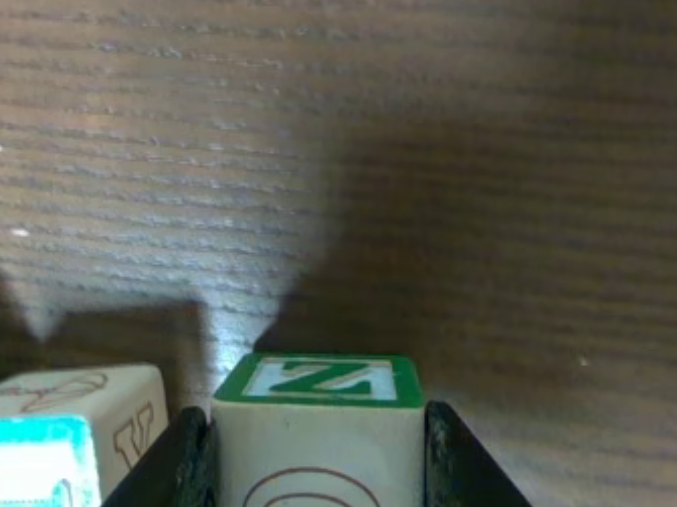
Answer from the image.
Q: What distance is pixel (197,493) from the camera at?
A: About 0.080 metres.
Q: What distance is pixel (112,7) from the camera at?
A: About 0.119 metres.
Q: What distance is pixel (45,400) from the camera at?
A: About 0.102 metres.
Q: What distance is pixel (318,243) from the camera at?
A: About 0.119 metres.
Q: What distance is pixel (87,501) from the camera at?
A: About 0.094 metres.
